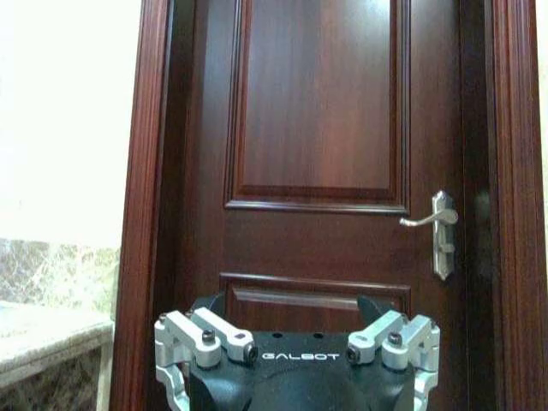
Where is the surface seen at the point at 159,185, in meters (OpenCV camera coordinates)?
(-0.267, -0.038, 0.620)

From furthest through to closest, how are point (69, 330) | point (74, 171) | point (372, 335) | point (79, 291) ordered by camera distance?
point (74, 171) > point (79, 291) > point (69, 330) > point (372, 335)

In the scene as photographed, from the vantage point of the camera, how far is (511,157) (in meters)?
0.514

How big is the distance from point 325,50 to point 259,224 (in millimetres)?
370

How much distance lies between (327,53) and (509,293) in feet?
1.774

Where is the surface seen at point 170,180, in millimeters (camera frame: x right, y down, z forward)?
(-257, -50, 659)

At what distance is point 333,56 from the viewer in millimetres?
699

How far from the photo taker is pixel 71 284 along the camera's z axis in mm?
610

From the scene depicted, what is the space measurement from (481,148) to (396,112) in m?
0.182

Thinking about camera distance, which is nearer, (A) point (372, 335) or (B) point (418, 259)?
(A) point (372, 335)

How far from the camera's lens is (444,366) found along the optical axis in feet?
1.944

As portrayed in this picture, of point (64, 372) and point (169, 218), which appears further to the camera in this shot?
point (169, 218)

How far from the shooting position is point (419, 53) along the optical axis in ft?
2.190

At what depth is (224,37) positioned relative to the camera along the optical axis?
29.35 inches

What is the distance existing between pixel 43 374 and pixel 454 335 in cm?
78.2

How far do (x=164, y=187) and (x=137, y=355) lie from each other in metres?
0.275

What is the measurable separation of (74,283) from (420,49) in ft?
2.944

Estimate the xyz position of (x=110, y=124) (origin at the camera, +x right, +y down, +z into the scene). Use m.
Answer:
(-0.401, -0.150, 0.659)

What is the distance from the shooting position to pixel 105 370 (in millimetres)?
587

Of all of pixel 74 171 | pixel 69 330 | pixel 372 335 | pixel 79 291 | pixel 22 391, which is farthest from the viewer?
pixel 74 171

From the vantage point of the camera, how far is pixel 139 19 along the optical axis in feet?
2.235

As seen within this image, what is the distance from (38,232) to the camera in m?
0.648
